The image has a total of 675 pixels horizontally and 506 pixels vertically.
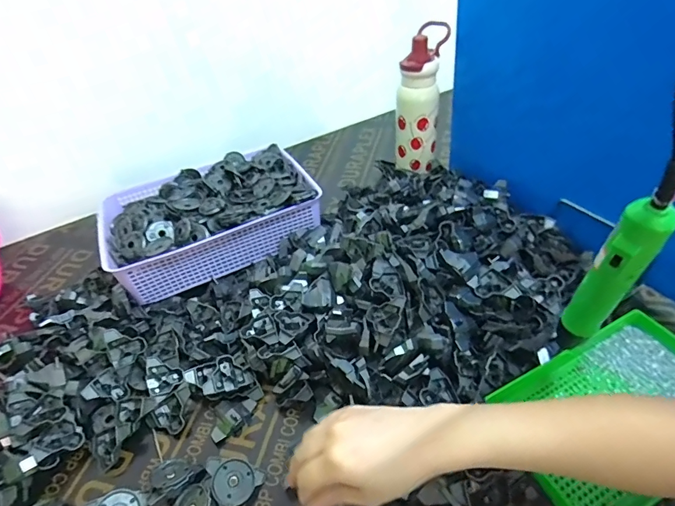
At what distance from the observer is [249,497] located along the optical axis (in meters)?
0.424

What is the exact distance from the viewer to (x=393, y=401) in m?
0.478

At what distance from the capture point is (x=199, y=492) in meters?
0.420

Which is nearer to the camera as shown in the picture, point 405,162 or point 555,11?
point 555,11

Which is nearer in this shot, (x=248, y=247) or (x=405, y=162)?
(x=248, y=247)

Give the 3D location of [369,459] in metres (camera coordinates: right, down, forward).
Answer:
(0.024, 0.154, 0.312)

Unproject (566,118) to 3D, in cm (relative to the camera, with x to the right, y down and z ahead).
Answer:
(28.7, -16.9, 52.4)

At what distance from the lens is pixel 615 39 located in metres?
0.391

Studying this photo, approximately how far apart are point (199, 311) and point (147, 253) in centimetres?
11.3

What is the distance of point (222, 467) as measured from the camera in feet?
1.409

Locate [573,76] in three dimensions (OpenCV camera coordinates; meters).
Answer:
(0.270, -0.201, 0.477)

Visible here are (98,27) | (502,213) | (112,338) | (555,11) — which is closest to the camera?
(555,11)

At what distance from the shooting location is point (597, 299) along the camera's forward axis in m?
0.364

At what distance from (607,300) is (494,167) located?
399mm

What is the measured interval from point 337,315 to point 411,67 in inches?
16.69

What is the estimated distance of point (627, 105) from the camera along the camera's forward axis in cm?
41.9

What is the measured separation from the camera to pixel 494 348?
488 millimetres

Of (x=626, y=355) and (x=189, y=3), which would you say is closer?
(x=626, y=355)

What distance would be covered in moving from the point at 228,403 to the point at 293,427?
0.085 m

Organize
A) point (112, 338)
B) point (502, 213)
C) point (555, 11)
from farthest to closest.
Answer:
point (502, 213), point (112, 338), point (555, 11)

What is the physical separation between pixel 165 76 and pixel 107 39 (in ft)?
0.335

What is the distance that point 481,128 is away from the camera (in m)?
0.695

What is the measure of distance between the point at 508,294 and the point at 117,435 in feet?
1.578
